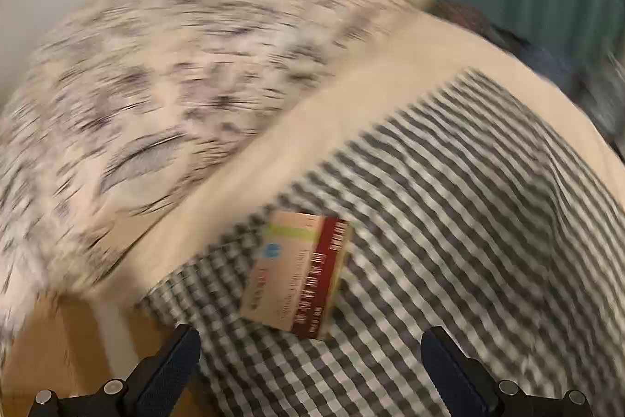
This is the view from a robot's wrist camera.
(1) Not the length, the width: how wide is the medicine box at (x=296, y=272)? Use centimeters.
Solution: Close to 7.6 cm.
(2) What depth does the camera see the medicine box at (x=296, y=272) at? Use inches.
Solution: Depth: 9.2 in.
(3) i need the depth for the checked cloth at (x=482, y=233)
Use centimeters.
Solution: Around 23.5 cm.
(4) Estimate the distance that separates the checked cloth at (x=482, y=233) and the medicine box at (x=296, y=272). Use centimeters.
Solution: Estimated: 17.9 cm.
